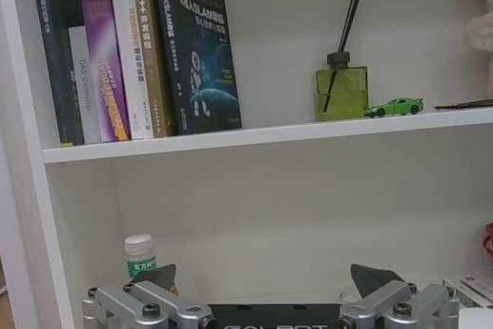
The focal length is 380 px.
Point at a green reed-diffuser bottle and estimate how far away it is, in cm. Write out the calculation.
Location: (341, 85)
Endpoints: (316, 86), (367, 86)
Size in the image = 367 − 316 = 51 px
Physical size ≈ 8.9 cm
Distance from the camera = focal length × physical size / size in the image = 380 × 8.9 / 51 = 66.3 cm
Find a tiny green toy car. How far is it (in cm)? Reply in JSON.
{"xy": [402, 106], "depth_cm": 45.5}
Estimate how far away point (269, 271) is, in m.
0.760
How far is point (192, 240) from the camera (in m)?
0.750
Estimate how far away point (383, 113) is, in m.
0.530
